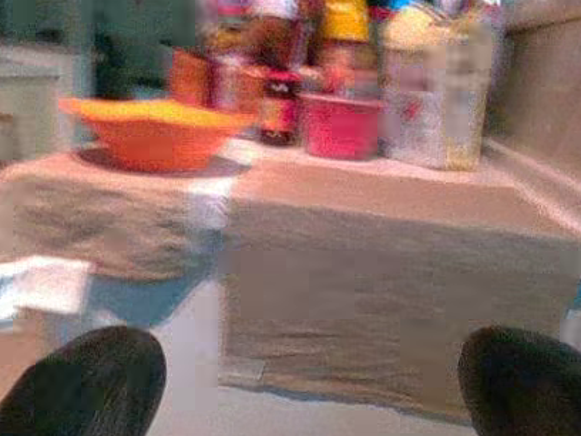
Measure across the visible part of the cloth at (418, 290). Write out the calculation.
Physical size ≈ 27.3 cm
Edges: (226, 260), (565, 314)
Apparent size = √((565 - 226)² + (314 - 260)²) = 343 px
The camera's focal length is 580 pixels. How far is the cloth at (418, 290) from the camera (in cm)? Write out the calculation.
Depth = focal length × physical size / apparent size = 580 × 27.3 / 343 = 46.2 cm
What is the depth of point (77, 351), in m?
0.08
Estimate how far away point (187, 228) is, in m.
0.46
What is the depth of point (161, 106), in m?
0.63
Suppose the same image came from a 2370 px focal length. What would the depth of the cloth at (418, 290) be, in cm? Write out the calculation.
Depth = focal length × physical size / apparent size = 2370 × 27.3 / 343 = 188.6 cm
